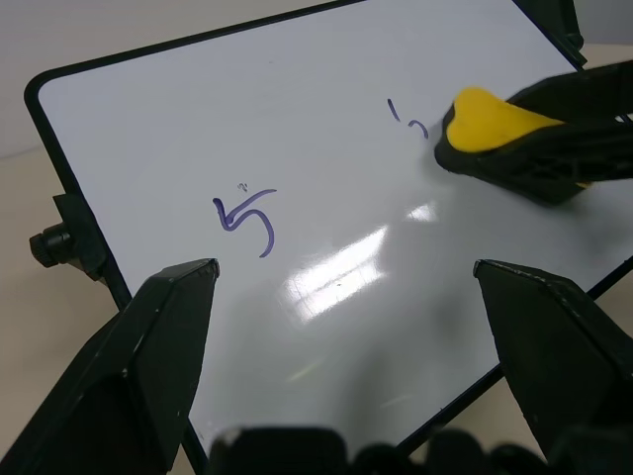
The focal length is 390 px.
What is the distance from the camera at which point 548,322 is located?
0.07 m

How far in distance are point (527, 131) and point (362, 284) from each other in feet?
0.31

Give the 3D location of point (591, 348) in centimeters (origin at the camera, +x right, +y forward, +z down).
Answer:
(4.6, 6.3, 1.8)

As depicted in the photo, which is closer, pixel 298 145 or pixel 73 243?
pixel 73 243

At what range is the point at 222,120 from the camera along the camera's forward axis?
158mm

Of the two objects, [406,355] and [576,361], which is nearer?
[576,361]

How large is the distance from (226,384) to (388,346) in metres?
0.06

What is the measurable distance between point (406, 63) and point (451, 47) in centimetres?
3.6

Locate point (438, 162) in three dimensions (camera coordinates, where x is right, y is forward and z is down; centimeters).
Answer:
(5.6, 17.7, -3.5)

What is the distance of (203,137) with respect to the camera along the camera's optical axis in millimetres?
153

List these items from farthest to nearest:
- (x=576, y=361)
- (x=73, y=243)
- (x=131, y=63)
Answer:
(x=131, y=63)
(x=73, y=243)
(x=576, y=361)

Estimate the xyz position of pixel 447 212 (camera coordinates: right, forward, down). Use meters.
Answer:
(0.057, 0.168, -0.012)

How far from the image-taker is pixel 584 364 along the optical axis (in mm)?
65

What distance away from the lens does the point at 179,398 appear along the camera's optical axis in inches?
2.99

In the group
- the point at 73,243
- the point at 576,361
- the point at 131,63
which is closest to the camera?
the point at 576,361

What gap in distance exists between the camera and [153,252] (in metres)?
0.13

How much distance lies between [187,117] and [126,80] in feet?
0.09

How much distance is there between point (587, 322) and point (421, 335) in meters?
0.08

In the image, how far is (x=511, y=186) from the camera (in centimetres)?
17.9

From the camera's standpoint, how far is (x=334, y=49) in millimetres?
189

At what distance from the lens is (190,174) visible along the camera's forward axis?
14.6 cm

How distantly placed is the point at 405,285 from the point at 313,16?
0.14 metres
